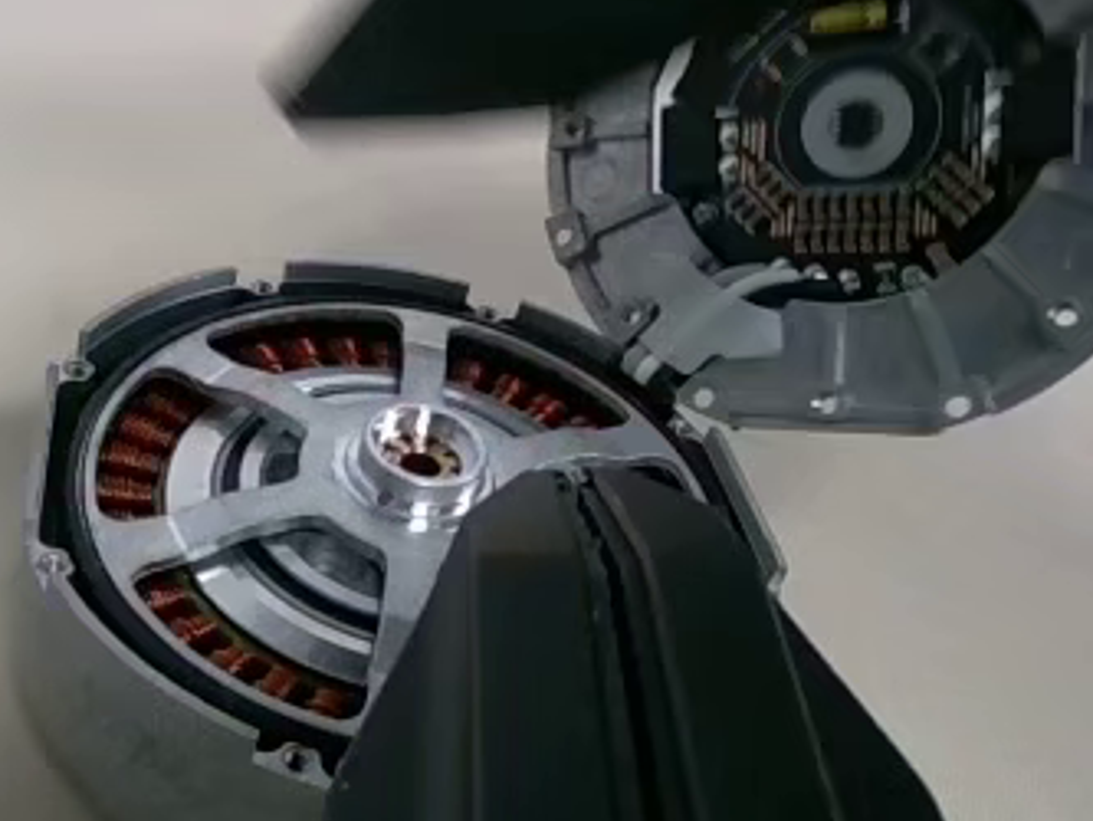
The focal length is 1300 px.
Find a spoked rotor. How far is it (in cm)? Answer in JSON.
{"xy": [372, 474], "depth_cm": 14.3}
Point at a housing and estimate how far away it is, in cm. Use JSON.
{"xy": [277, 602], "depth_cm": 13.4}
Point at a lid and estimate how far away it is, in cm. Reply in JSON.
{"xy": [894, 159], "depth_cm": 15.0}
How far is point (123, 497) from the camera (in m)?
0.141
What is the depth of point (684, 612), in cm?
7.0
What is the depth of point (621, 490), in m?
0.089
